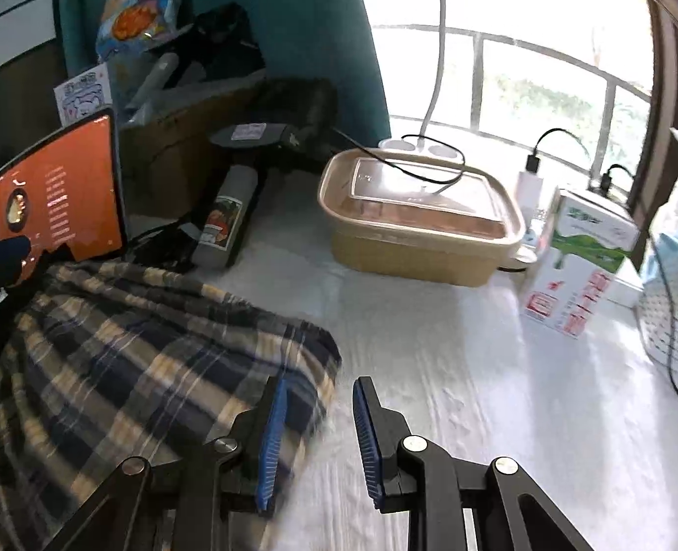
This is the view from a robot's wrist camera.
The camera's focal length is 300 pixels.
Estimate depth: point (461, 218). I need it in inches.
~7.8 inches
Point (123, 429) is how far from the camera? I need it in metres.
~0.102 metres
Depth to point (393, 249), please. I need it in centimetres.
~20.7 centimetres
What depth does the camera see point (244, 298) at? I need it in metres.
~0.227 metres
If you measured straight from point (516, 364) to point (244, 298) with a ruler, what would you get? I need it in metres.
~0.206 metres
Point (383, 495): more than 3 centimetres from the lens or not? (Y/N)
Y
